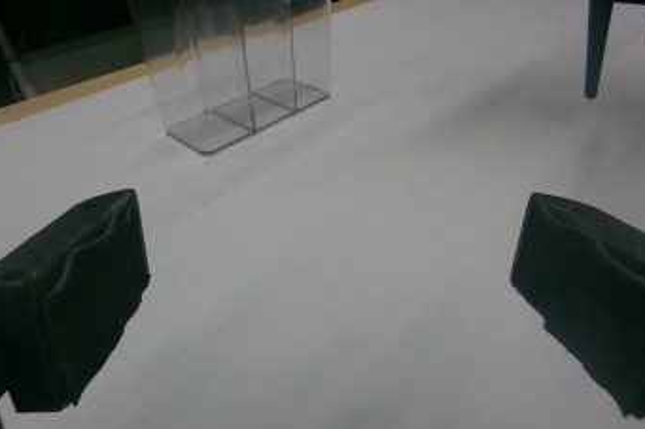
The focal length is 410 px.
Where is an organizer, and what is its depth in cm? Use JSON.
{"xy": [237, 51], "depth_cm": 25.7}
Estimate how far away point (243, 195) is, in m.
0.244
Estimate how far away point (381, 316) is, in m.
0.173
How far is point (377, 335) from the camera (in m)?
0.166
